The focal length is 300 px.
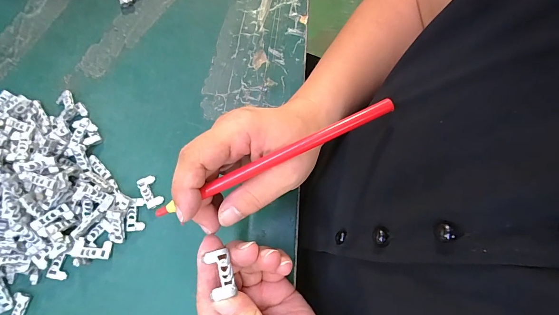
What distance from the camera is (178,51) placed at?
12.89 inches

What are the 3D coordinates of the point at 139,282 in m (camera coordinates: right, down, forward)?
(-0.127, 0.113, 0.271)

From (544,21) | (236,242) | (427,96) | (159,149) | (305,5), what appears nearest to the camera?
(544,21)

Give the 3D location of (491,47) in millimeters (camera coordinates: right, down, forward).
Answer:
(112, -58, 159)

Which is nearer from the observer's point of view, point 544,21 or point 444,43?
point 544,21

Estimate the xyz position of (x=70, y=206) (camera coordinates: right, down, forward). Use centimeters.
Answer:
(-19.2, 4.5, 27.7)

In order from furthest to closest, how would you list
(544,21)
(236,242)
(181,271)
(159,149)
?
(159,149) → (181,271) → (236,242) → (544,21)

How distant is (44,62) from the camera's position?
32.9 centimetres

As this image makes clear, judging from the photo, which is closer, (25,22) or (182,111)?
(182,111)

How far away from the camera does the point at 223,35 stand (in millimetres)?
329

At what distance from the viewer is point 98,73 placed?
32.3 centimetres

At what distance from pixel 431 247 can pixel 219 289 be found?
127 millimetres

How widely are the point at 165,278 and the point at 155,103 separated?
0.567 ft

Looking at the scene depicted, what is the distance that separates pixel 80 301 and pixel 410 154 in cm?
30.4

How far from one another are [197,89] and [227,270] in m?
0.196

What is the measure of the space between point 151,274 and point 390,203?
8.56 inches

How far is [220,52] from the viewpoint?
324 millimetres

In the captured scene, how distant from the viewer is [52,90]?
320 millimetres

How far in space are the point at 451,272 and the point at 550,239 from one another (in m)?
0.044

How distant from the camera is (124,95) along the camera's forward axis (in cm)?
31.7

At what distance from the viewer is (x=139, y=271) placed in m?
0.273

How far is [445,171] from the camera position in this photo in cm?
16.3

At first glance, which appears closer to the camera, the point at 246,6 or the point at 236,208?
the point at 236,208
